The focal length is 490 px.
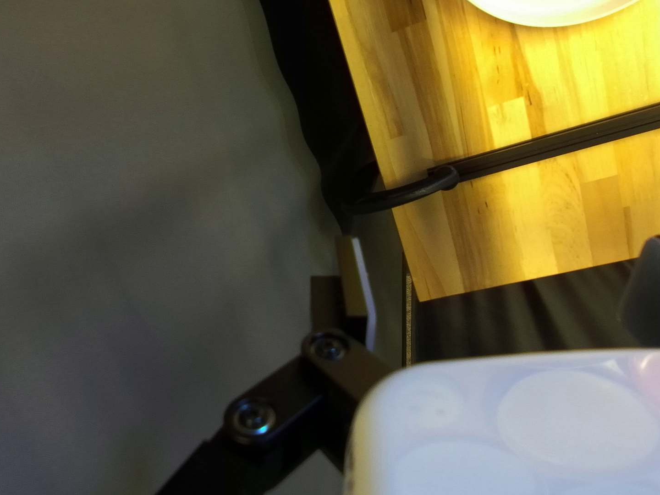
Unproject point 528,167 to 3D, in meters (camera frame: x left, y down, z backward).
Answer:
(-0.204, -0.082, -0.524)

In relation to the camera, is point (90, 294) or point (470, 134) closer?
point (90, 294)

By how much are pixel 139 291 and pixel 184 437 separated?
0.333 feet

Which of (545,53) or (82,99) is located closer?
(82,99)

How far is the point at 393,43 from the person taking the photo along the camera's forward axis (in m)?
0.497

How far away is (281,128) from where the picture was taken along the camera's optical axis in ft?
1.801

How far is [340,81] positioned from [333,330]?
17.93 inches

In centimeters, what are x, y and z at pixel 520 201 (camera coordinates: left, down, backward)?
(-20.1, -4.9, -53.8)

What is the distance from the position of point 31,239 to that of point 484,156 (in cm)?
42.7

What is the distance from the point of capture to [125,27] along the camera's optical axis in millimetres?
360

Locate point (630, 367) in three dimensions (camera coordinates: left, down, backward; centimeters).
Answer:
(-4.7, 1.9, -8.1)

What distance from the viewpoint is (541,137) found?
51.0 cm

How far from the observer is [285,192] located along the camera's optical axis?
524 millimetres

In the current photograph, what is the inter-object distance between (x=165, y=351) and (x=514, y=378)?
0.284 meters

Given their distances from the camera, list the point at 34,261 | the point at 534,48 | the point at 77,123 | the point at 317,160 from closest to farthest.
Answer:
1. the point at 34,261
2. the point at 77,123
3. the point at 534,48
4. the point at 317,160

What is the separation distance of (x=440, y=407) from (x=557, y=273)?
1.777 feet

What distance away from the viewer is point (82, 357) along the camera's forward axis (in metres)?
0.265

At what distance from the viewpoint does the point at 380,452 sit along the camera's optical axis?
6.8cm

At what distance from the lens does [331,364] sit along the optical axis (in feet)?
0.325

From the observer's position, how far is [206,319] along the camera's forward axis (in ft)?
1.200

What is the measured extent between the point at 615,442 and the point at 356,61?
0.491m

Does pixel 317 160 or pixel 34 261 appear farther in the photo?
pixel 317 160

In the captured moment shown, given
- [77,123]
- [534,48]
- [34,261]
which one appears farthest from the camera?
[534,48]
